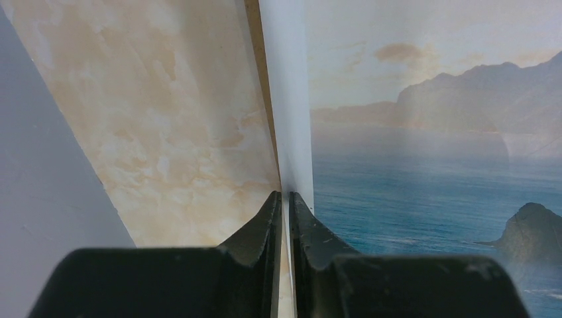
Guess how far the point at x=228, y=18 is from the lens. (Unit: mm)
Approximately 117 millimetres.
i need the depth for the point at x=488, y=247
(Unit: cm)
About 13.8 centimetres from the camera.
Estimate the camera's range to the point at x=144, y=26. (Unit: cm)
12.7 centimetres from the camera.
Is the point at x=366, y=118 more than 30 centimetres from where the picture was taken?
Nope
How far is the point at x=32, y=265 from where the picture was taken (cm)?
19.6 centimetres, roughly.
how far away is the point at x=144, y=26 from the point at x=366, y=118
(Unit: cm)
Roughly 10.7 centimetres.
